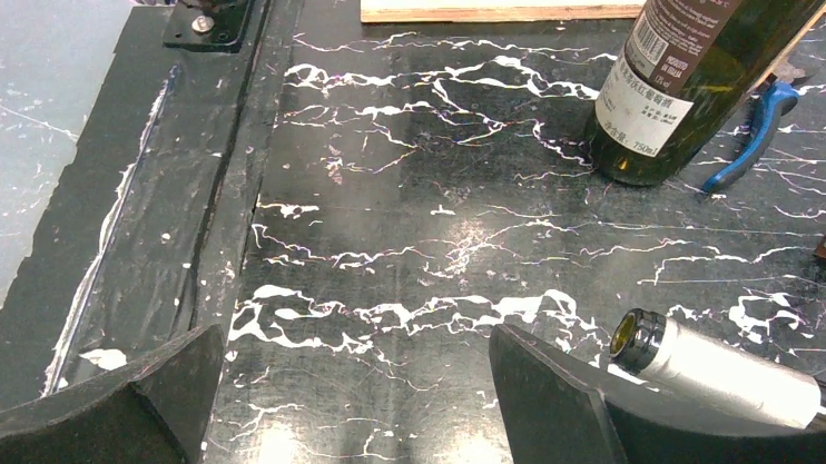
Input: Compare the blue-handled plier located at (782, 97) and the brown label located at (680, 25): which is nearer the fingertips? Reply in plain English.
Output: The brown label is nearer.
Input: How far are the fingers' ends from the wine bottle located at (702, 49)? Reply in plain English.
Output: It measures 0.23 m.
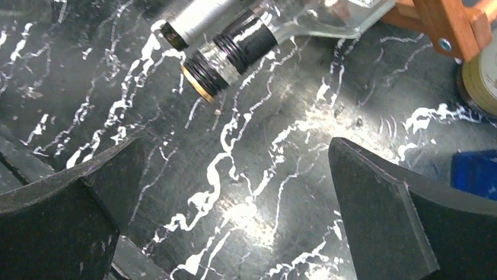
Input: How far are the fingers' ends from the wine rack located at (431, 12)? Reply in plain English.
Output: It measures 0.11 m.
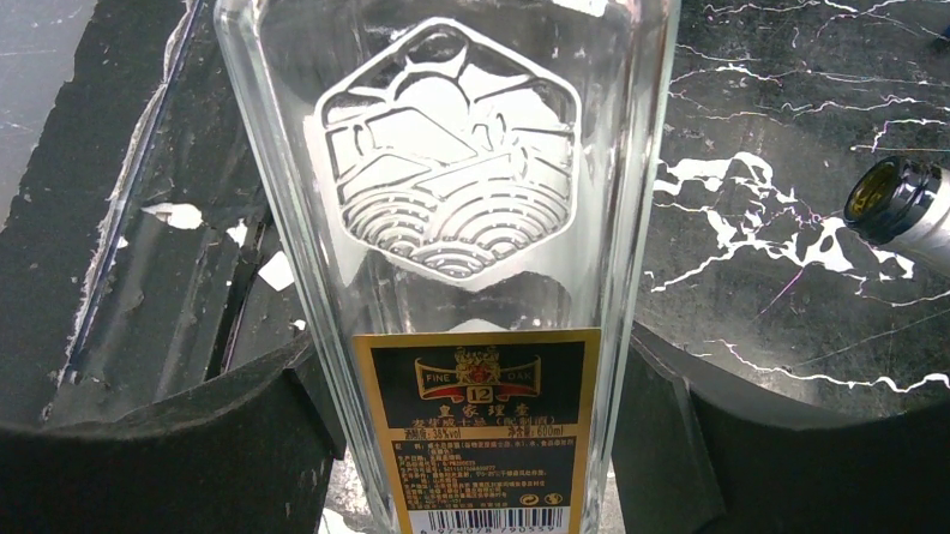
Input: How far are the fingers' ends from the bottle located at (917, 213)? Reply in plain English.
Output: It measures 0.13 m.
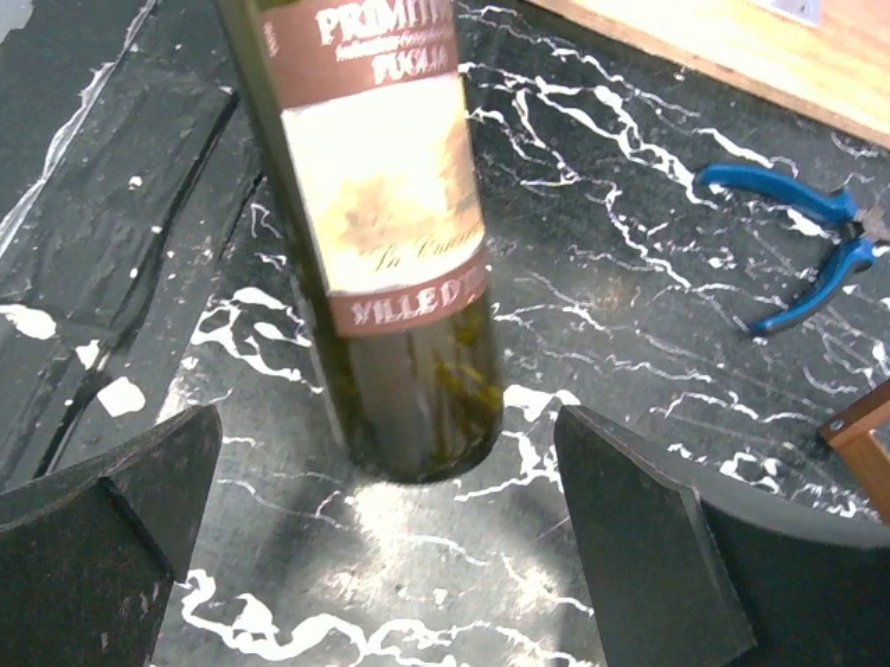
Input: How far are the fingers' ends from the blue-handled plier located at (832, 209)? Reply in plain English.
Output: It measures 0.41 m.
